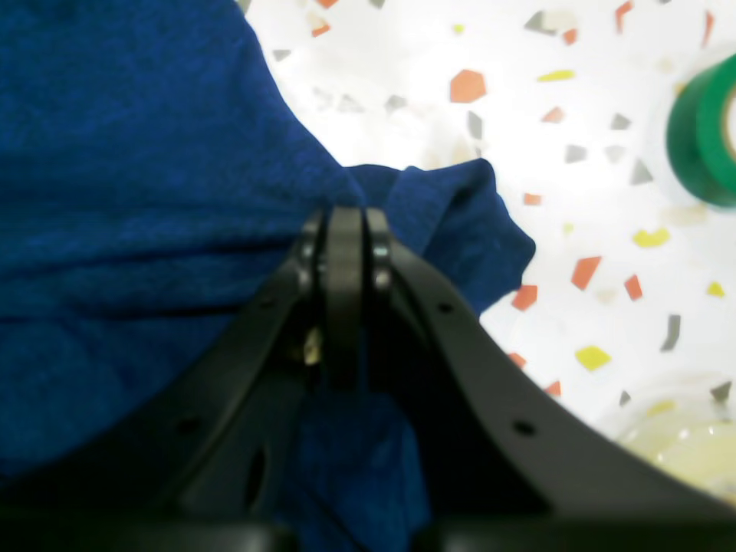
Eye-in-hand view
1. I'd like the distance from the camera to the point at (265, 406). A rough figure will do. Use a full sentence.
The point at (265, 406) lies at roughly 7 cm from the camera.
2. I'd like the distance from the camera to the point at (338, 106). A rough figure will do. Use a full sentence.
The point at (338, 106) lies at roughly 15 cm from the camera.
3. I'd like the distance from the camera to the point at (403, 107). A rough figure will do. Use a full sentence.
The point at (403, 107) lies at roughly 15 cm from the camera.
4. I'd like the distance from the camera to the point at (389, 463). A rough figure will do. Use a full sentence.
The point at (389, 463) lies at roughly 13 cm from the camera.
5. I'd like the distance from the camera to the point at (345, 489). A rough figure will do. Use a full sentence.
The point at (345, 489) lies at roughly 13 cm from the camera.
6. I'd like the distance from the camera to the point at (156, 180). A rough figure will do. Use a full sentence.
The point at (156, 180) lies at roughly 14 cm from the camera.
